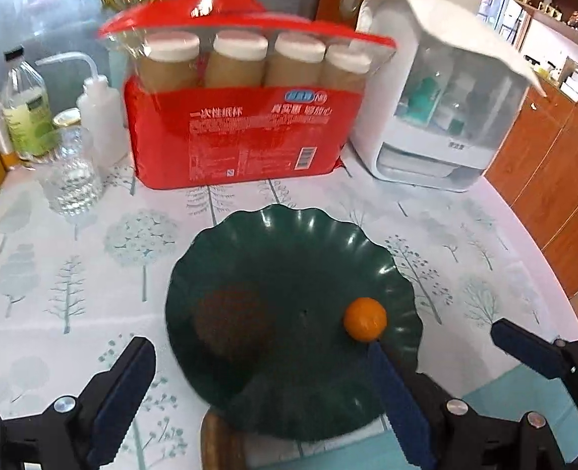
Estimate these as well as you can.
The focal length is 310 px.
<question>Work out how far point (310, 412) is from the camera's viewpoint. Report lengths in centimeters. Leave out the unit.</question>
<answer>21.8</answer>
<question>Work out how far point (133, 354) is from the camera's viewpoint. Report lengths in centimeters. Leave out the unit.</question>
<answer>9.0</answer>
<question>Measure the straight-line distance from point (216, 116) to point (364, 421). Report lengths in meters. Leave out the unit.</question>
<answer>0.317</answer>
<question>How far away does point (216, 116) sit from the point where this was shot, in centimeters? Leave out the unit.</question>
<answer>30.2</answer>
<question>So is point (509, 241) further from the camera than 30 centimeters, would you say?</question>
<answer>Yes</answer>
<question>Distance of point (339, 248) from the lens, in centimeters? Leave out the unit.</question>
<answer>34.1</answer>
